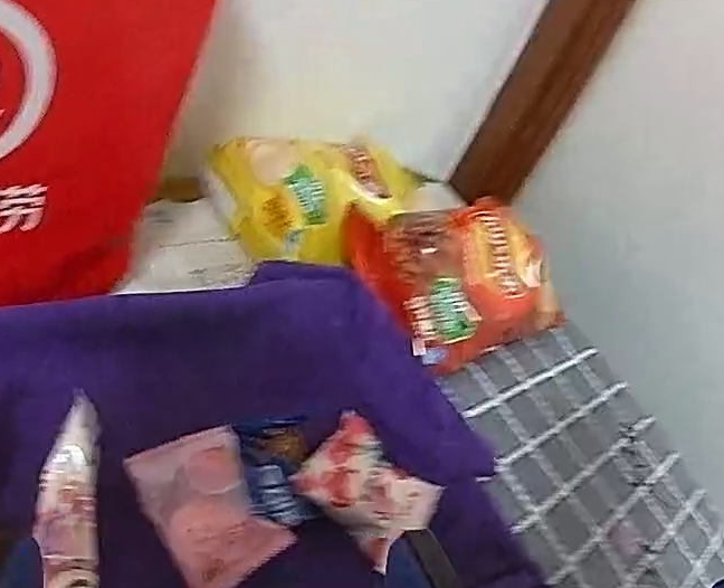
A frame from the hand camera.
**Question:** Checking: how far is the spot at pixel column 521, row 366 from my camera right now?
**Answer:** 0.516 meters

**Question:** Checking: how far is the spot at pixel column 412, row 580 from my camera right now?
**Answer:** 0.102 meters

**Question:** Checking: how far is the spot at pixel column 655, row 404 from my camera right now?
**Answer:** 0.689 meters

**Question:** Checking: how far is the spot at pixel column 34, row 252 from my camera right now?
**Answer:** 0.298 meters

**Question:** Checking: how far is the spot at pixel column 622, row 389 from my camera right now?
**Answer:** 0.568 meters

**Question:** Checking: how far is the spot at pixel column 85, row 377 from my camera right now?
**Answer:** 0.321 meters

